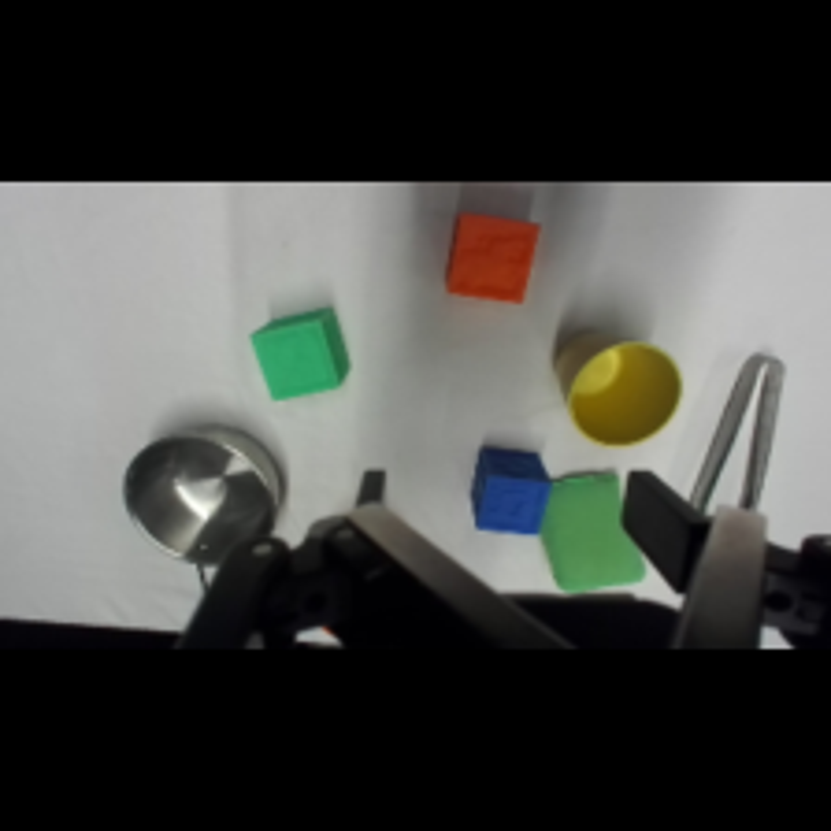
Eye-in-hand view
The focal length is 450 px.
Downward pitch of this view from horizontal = 69 degrees
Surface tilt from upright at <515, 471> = 7 degrees
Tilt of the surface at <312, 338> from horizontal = 3 degrees
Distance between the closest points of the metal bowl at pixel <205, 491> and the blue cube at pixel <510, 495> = 17.4cm
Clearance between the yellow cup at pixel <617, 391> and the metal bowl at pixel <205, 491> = 25.6cm
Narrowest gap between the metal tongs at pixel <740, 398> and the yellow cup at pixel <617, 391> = 9.8cm
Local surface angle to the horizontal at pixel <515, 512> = 1 degree
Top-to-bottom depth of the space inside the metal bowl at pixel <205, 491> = 4.8cm
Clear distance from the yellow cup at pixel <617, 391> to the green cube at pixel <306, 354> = 16.8cm
